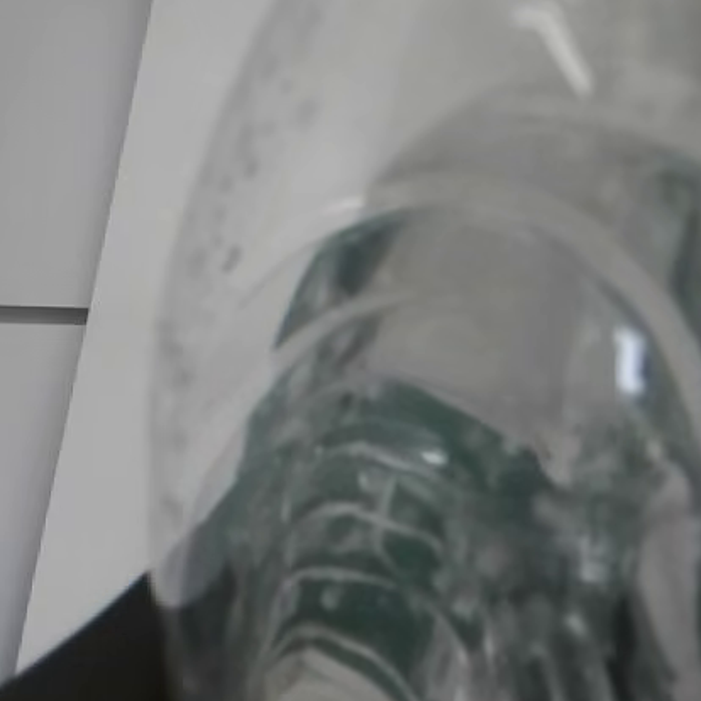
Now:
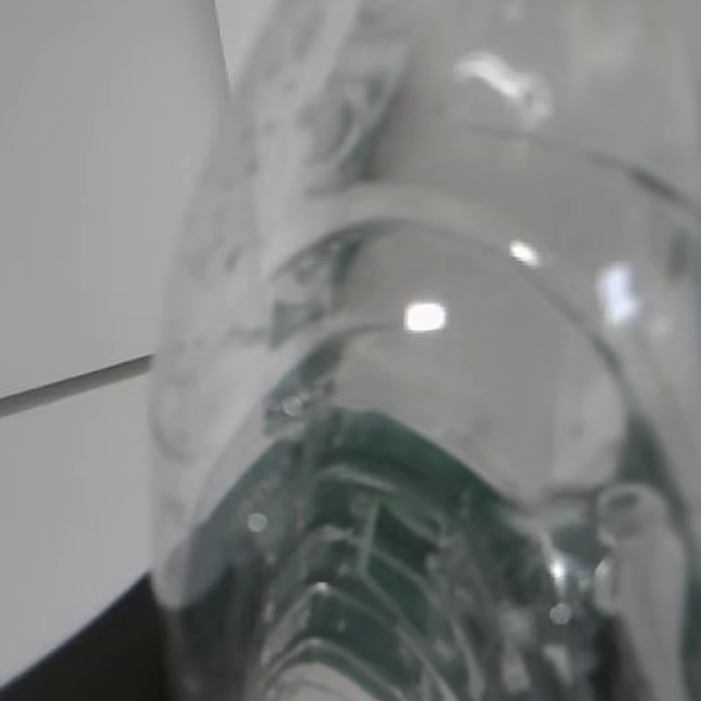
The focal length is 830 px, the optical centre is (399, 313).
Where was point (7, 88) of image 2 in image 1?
out of view
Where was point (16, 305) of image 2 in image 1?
out of view
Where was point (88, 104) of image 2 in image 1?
out of view
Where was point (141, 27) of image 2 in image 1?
out of view
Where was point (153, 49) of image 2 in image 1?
out of view
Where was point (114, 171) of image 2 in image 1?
out of view
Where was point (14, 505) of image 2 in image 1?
out of view
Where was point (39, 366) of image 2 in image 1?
out of view
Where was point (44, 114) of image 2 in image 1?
out of view
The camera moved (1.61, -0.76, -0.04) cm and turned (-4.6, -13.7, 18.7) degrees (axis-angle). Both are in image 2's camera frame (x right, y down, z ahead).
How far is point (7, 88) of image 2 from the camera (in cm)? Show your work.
Match in image 1: out of view, so can't triangulate
Depth by eye ≈ 33.1 cm
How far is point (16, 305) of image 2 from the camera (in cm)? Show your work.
Match in image 1: out of view, so can't triangulate
Depth by eye ≈ 34.1 cm
